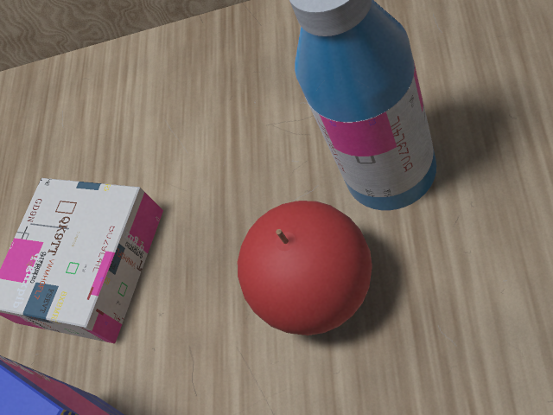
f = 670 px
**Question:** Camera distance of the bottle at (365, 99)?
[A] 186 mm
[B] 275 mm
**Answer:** [B] 275 mm

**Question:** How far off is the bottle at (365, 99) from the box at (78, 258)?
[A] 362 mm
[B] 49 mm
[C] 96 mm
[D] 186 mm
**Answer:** [D] 186 mm

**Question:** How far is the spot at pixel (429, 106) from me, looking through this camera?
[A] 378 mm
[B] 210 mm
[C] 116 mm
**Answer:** [A] 378 mm

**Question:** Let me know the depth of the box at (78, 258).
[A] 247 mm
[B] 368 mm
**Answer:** [B] 368 mm

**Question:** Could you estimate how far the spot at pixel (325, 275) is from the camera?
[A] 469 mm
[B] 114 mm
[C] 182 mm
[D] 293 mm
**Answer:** [D] 293 mm

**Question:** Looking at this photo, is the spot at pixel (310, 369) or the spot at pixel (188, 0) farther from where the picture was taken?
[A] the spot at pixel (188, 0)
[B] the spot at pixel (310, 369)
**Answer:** [A] the spot at pixel (188, 0)

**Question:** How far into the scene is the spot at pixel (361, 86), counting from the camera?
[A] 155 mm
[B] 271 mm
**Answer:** [B] 271 mm

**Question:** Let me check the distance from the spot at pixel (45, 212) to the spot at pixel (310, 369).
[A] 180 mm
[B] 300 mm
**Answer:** [A] 180 mm

